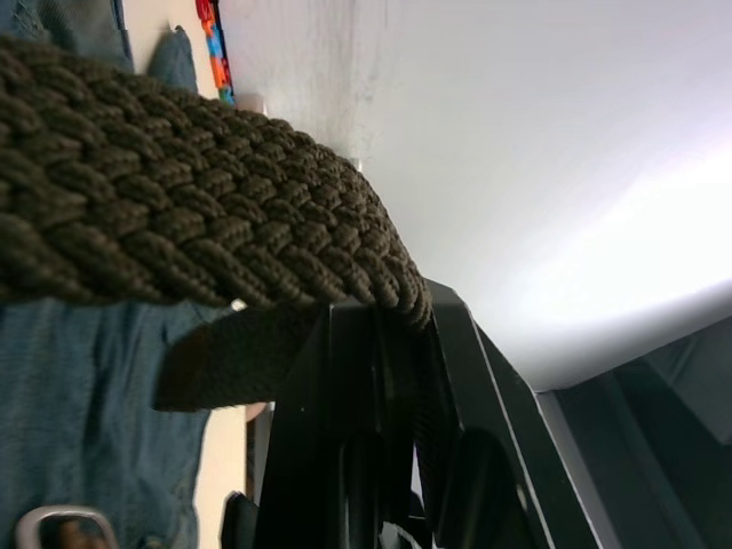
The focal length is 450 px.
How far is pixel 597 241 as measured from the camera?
1210 mm

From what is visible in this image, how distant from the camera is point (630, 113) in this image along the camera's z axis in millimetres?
835

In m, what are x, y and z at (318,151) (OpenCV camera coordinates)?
(-0.008, -0.020, 0.075)

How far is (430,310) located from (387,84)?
2.291ft

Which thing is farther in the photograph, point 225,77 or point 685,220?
point 685,220

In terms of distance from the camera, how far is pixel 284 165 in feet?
0.226

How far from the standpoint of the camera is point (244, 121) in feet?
0.229

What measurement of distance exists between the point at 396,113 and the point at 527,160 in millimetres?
313

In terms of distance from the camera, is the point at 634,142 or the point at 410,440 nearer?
the point at 410,440

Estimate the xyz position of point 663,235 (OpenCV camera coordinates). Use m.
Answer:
(0.818, -0.108, 1.215)

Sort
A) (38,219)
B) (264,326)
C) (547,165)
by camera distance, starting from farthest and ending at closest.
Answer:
(547,165)
(264,326)
(38,219)

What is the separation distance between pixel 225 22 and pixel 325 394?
673 mm

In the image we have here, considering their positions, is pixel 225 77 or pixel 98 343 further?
pixel 225 77

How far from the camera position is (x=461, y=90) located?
2.406 ft

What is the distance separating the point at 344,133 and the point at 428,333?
2.495ft

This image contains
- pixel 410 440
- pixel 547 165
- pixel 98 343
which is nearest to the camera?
pixel 410 440

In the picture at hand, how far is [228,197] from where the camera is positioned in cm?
6.2

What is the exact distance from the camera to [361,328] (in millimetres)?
74

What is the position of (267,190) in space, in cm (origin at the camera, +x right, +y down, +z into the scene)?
(-1.4, -1.2, 6.4)

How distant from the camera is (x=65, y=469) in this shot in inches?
7.90

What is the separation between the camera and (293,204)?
6.5 centimetres

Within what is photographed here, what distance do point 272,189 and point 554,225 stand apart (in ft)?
3.827
